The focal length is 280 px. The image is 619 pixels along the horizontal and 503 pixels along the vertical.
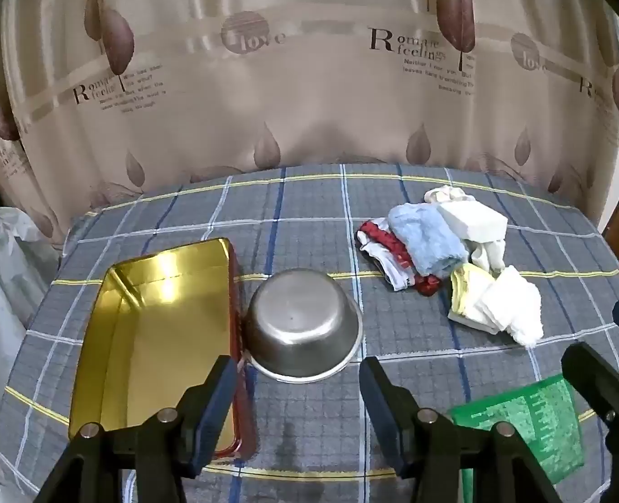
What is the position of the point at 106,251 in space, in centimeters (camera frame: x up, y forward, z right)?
(1.0, 38.8, -34.9)

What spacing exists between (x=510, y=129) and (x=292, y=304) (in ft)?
1.831

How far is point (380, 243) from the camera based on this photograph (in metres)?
0.336

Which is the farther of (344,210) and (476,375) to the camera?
(344,210)

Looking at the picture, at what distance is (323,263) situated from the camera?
1.122ft

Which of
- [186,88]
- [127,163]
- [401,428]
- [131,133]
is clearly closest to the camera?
[401,428]

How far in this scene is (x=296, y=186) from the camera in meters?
0.465

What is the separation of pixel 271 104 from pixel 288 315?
356mm

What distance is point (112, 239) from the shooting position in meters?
0.411

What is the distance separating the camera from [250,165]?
499 mm

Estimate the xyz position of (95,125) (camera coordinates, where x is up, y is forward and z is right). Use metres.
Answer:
(0.274, 0.396, -0.421)

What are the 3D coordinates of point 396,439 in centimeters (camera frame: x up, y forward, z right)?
(-5.3, 6.4, 2.6)

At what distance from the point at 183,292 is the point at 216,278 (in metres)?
0.045

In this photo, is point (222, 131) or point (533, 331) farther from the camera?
point (222, 131)

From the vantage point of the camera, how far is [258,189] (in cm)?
46.7

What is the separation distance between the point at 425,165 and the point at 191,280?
459 mm

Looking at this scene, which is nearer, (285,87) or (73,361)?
(73,361)

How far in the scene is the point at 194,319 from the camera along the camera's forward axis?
0.284 m

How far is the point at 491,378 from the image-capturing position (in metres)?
0.215

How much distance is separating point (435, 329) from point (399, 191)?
10.32 inches

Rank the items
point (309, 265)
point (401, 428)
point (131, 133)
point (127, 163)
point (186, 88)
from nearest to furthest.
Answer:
point (401, 428) → point (309, 265) → point (186, 88) → point (131, 133) → point (127, 163)

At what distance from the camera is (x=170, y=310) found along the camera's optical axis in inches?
11.59

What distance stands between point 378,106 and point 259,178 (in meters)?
0.248
